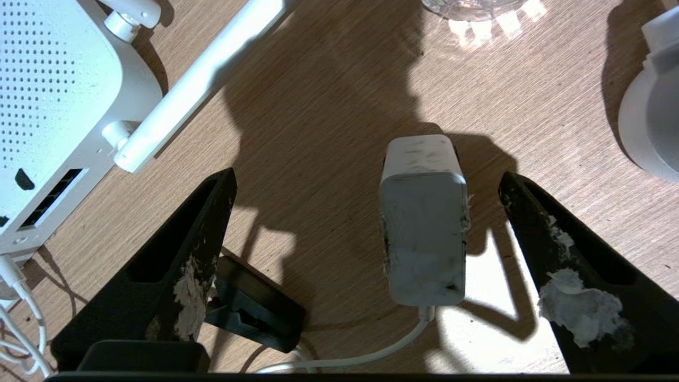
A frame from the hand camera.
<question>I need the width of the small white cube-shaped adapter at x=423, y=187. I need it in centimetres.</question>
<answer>3 cm.</answer>
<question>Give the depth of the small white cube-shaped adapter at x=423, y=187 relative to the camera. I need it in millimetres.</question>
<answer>110 mm.</answer>
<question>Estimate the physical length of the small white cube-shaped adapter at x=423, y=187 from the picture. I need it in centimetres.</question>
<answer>7 cm.</answer>
